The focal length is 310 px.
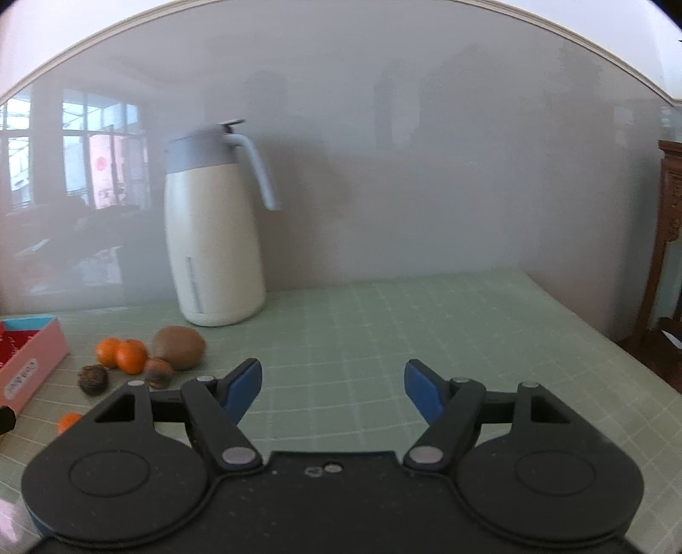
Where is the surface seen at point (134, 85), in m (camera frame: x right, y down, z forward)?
(-0.348, -0.358, 0.387)

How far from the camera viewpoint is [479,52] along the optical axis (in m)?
0.406

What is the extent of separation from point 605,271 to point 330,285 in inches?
27.22

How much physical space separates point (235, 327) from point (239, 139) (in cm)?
24.4

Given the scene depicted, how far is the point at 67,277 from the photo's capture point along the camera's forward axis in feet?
1.621

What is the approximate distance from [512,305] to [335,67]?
0.455 metres

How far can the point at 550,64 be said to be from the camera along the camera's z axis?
40.7 cm

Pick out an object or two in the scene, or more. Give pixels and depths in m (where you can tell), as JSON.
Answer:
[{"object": "dark wooden cabinet", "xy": [665, 239]}, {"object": "fruits", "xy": [128, 356], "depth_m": 0.299}]

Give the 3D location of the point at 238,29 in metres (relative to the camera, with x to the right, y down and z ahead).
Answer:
(-0.155, -0.429, 0.373)

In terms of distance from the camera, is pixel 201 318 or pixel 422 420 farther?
pixel 201 318

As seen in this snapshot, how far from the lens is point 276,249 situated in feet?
1.683

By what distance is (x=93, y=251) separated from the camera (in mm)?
483

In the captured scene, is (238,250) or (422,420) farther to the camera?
(238,250)

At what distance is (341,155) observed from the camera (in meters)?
0.468

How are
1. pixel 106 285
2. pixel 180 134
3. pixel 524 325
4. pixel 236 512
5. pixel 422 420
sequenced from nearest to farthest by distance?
pixel 236 512
pixel 422 420
pixel 180 134
pixel 524 325
pixel 106 285

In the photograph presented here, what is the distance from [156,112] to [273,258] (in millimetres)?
332

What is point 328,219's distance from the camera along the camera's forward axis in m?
0.502

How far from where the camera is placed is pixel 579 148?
47.4cm
